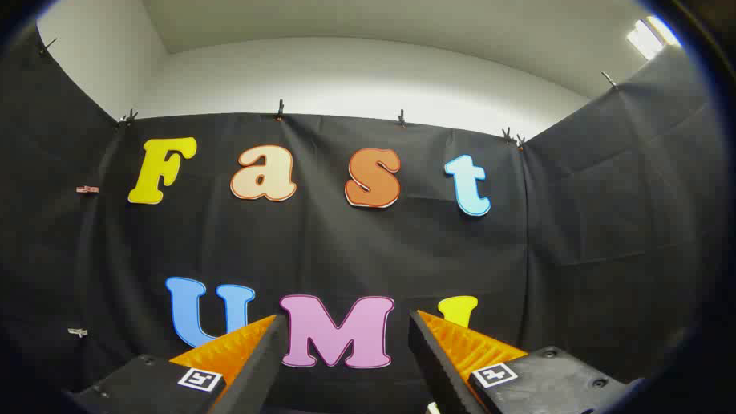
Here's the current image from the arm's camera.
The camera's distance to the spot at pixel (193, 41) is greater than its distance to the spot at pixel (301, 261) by 535 mm.
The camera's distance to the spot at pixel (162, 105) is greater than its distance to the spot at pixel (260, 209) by 371 mm.
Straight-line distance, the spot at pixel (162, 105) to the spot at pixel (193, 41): 808 mm.
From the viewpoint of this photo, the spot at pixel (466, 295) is 778 mm away.
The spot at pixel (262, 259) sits 728 mm from the camera.
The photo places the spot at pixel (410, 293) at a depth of 757 mm.
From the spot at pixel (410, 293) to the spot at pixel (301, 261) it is 351 mm.
